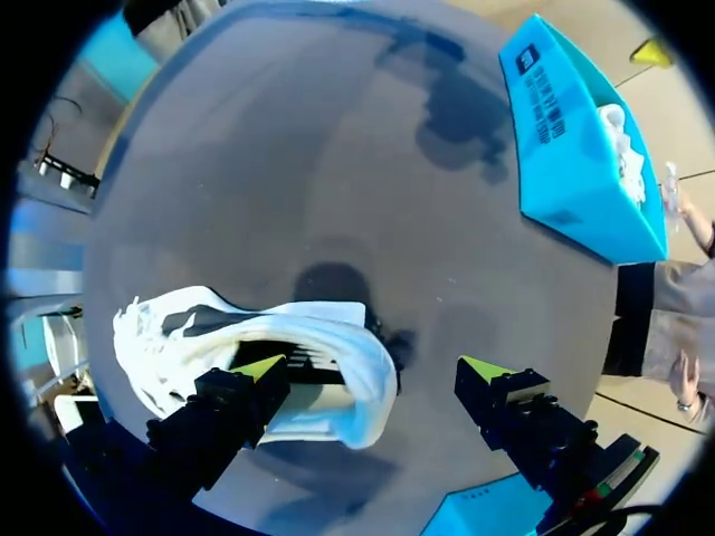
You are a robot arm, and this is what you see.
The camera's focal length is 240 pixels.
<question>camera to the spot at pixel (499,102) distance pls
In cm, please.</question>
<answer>About 24.1cm.</answer>
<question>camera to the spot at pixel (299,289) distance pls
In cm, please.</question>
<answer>About 20.3cm.</answer>
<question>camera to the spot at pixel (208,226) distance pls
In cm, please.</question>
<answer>About 18.9cm.</answer>
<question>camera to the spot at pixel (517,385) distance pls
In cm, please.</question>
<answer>About 6.3cm.</answer>
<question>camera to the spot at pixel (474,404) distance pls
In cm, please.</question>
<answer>About 8.1cm.</answer>
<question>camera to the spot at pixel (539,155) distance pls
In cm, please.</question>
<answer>About 20.0cm.</answer>
